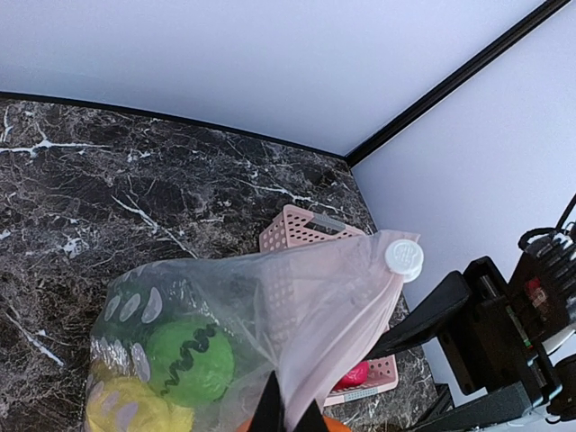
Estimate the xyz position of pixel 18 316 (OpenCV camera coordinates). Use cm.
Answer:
(-28.2, 10.7, 23.7)

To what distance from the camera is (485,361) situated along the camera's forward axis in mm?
156

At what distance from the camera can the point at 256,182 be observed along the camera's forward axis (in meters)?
0.586

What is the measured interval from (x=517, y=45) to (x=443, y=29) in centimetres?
26.5

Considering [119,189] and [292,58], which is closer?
[119,189]

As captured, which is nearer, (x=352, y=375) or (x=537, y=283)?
(x=537, y=283)

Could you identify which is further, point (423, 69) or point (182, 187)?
point (423, 69)

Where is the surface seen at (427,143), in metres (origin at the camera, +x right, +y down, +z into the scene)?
(0.406, -0.203, 0.767)

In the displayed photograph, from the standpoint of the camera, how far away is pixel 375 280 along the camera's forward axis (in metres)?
0.112

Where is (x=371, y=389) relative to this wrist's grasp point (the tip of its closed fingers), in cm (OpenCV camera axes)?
(13.1, 19.7, 30.0)

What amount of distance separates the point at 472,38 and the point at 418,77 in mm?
187

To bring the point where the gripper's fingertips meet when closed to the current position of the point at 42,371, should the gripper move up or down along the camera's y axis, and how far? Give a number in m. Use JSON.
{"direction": "down", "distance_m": 0.107}

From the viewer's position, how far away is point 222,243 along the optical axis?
468 millimetres

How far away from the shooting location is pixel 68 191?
0.341 meters

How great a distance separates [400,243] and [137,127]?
1.567 feet

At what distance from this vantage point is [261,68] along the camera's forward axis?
1.717 feet

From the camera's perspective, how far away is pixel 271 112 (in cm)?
64.2

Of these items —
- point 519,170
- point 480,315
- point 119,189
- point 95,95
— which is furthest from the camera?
point 519,170

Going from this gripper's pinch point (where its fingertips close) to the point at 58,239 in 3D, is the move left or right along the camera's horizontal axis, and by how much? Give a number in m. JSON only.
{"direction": "left", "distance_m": 0.272}

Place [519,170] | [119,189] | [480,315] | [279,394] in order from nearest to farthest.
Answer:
1. [279,394]
2. [480,315]
3. [119,189]
4. [519,170]

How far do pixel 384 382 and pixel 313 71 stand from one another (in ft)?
1.901

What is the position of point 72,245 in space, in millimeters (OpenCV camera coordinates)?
(-253, 34, 317)

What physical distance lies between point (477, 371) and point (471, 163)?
67.9 cm

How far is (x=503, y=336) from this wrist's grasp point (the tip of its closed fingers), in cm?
12.6

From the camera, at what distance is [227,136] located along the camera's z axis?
0.597 meters

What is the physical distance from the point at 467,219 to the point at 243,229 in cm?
56.4

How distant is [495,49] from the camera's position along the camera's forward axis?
0.584m
